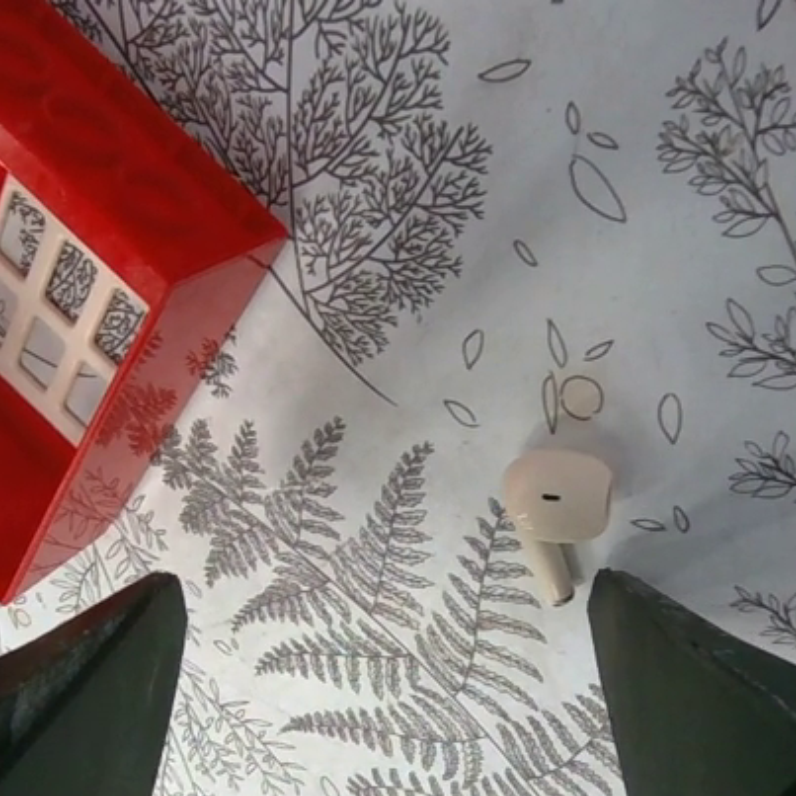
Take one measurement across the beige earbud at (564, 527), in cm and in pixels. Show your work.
Actual size ≈ 1.4 cm
Endpoints: (515, 521), (601, 532)
Size in pixels = √((601 − 515)² + (532 − 521)²) = 87 px
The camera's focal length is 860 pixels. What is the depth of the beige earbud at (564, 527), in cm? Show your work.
Distance = focal length × actual size / size in pixels = 860 × 1.4 / 87 = 13.8 cm
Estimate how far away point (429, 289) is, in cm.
14.0
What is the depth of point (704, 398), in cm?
12.8
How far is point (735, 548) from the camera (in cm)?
13.7
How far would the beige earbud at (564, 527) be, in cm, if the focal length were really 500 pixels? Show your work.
Distance = focal length × actual size / size in pixels = 500 × 1.4 / 87 = 8.0 cm
